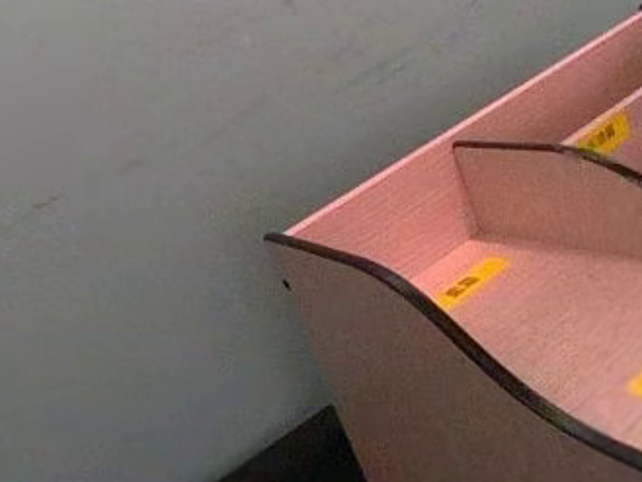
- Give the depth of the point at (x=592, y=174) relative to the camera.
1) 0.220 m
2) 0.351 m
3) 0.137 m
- 2
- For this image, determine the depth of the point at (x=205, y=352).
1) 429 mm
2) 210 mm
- 1
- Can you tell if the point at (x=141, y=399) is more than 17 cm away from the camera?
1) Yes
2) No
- 1
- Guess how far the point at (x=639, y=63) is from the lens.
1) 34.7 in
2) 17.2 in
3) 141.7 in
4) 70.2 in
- 2
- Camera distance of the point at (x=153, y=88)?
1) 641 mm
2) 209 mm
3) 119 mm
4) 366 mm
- 4
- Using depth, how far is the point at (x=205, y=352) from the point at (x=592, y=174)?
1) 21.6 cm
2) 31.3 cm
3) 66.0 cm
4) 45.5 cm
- 1
